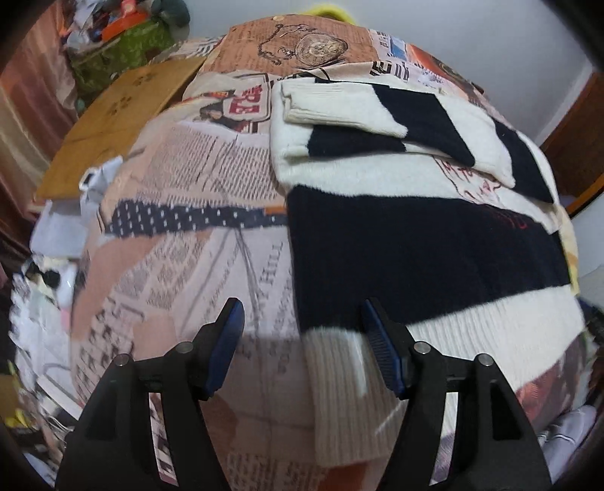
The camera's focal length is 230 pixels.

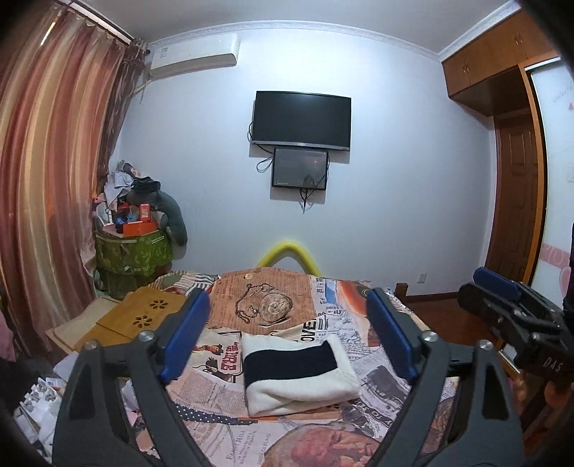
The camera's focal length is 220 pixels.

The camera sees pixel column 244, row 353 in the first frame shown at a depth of 12.2 cm.
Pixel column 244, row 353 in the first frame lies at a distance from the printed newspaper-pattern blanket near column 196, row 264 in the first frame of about 7.4 cm.
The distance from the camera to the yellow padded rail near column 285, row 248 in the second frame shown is 167.1 cm.
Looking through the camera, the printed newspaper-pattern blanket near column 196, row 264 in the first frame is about 15.7 cm away.
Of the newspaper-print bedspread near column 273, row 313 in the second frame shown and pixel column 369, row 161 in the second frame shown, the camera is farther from pixel column 369, row 161 in the second frame shown.
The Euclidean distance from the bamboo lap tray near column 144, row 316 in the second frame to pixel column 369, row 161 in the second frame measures 170.7 cm.
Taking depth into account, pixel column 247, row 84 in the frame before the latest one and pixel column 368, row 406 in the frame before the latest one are 47.1 cm apart.
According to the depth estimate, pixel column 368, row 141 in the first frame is 19.5 cm from the camera.
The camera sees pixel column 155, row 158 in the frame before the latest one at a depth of 20.1 cm.
